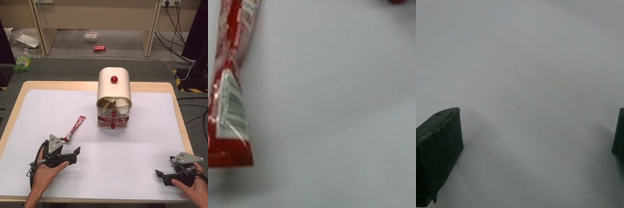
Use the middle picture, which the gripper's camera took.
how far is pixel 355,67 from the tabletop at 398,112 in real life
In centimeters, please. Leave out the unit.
3.5

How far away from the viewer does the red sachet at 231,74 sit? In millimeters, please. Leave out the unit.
154

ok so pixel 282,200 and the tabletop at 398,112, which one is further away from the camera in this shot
tabletop at 398,112

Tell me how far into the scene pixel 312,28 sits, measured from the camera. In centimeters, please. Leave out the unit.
21.5

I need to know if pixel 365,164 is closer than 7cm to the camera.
no

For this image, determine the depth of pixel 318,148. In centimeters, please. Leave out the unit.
16.0

